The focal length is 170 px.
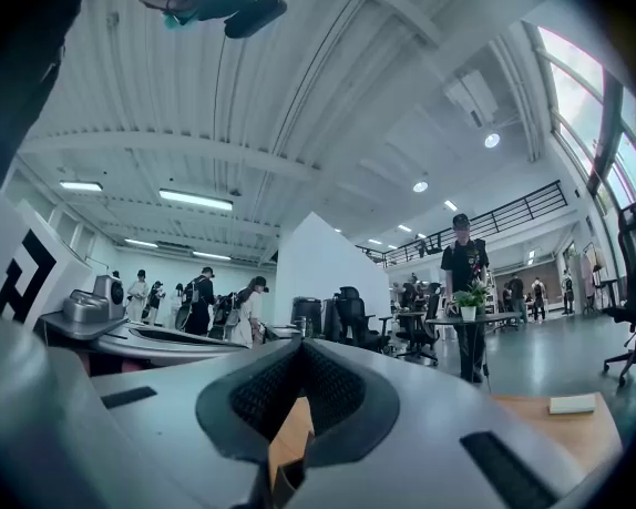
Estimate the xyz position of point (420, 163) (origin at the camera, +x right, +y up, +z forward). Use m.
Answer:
(3.250, 2.853, 4.514)

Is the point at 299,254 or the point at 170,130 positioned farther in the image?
the point at 299,254

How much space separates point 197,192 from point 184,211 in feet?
2.810

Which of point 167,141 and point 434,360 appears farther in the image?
point 434,360

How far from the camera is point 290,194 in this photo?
252.2 cm

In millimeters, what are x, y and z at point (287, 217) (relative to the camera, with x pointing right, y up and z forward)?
(-557, 679, 3015)

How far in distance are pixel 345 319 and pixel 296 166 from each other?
2.013 m

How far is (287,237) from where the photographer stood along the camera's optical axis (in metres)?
3.303

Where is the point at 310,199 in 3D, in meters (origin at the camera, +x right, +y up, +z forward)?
(-0.095, 0.776, 2.275)

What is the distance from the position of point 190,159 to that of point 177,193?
1.777ft

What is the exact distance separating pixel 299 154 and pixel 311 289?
2.570 m

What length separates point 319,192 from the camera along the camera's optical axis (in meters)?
2.131

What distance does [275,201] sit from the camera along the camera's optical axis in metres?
2.672

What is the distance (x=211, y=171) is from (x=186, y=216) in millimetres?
1539

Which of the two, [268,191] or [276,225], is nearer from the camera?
[268,191]

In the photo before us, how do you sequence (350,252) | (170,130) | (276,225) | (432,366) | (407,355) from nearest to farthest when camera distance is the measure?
(170,130)
(432,366)
(407,355)
(276,225)
(350,252)

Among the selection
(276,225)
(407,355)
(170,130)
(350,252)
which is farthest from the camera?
(350,252)

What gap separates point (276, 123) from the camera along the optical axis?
1.415 metres

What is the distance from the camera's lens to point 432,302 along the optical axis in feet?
6.734

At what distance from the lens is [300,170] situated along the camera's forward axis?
6.350 ft

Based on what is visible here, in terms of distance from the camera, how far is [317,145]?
5.572 feet

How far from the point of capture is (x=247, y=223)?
3257 mm

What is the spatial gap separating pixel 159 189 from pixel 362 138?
3174 mm
